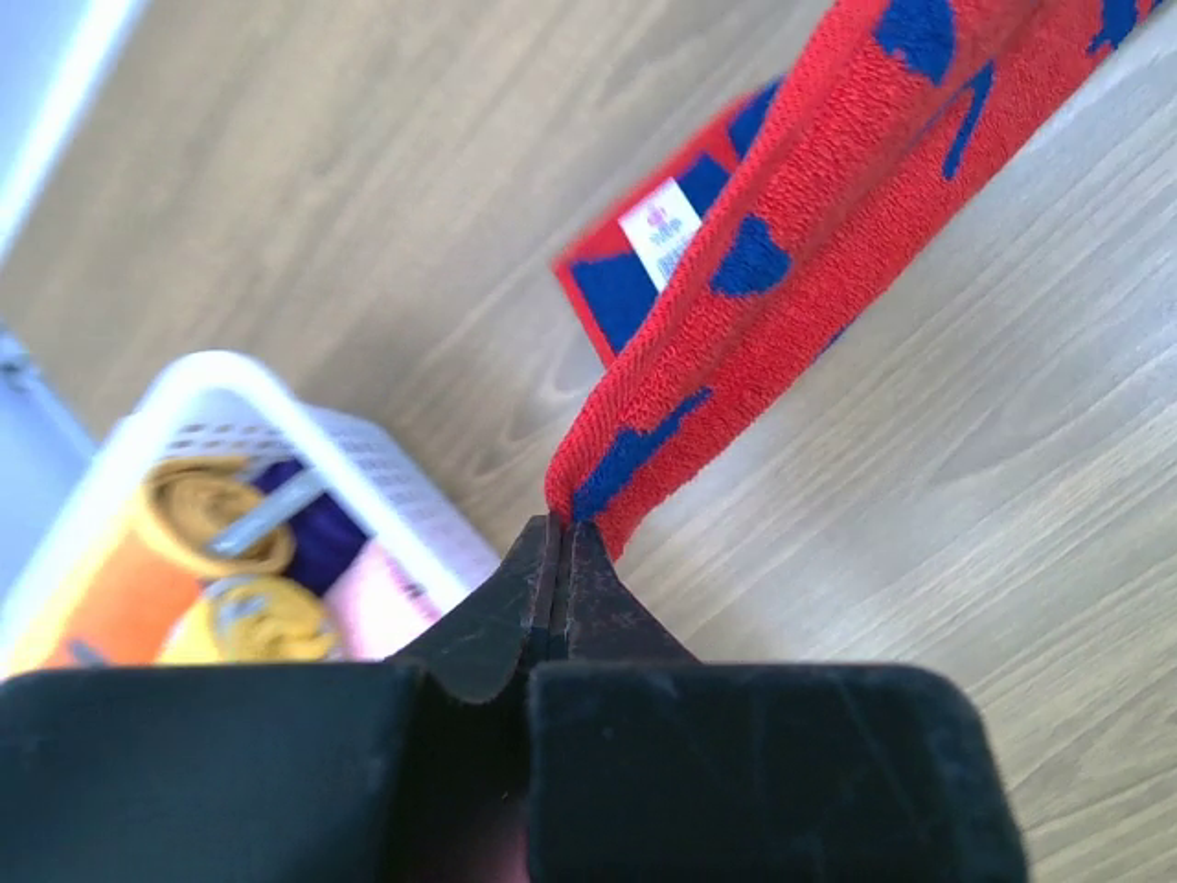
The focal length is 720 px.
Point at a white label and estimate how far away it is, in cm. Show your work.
Pixel: (659, 225)
Edges: (636, 253), (697, 215)
Apparent span = sqrt((697 - 636)^2 + (253 - 215)^2) = 72 px
Actual span ≈ 3.0 cm
Distance from the camera = focal length * actual span / apparent span = 720 * 3.0 / 72 = 30.0 cm
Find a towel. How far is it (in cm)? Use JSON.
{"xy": [725, 339], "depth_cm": 15.0}
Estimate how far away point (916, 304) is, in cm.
29.4
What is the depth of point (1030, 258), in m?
0.279
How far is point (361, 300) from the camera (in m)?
0.374
